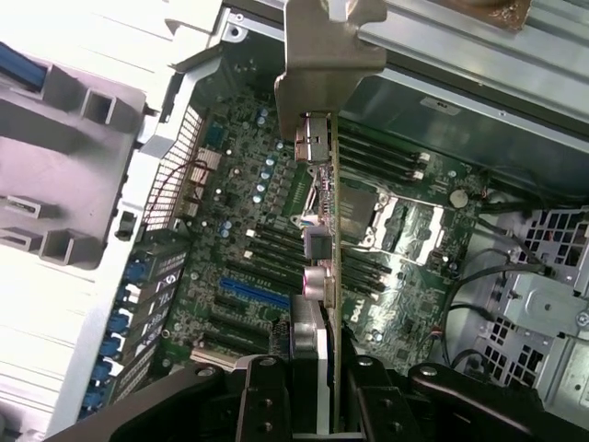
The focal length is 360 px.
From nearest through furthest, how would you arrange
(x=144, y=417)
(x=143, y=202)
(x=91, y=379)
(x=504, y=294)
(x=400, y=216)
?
(x=144, y=417), (x=143, y=202), (x=91, y=379), (x=504, y=294), (x=400, y=216)

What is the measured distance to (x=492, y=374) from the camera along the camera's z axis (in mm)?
382

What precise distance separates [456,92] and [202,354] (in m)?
0.34

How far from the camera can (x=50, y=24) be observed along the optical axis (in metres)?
0.40

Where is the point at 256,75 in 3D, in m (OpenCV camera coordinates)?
(-0.035, -0.141, 0.341)

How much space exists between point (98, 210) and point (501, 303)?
41.9cm

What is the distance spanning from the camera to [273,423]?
7.7cm

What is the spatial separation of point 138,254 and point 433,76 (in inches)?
9.76

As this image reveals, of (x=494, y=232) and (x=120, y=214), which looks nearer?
(x=120, y=214)

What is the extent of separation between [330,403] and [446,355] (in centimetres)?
31.7

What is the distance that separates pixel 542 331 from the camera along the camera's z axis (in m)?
0.32

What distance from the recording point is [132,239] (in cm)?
23.9

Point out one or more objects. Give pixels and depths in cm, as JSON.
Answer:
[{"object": "gpu", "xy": [329, 275], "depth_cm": 13.4}, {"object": "CPU socket", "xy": [405, 226], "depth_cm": 38.8}, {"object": "green motherboard", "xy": [238, 192], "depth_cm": 38.8}]

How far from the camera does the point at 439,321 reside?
398mm

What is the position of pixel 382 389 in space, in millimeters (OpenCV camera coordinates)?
(22, 41, 90)

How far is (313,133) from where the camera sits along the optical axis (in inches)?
4.82

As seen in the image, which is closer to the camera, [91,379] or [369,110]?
[91,379]

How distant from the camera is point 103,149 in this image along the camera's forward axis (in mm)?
397
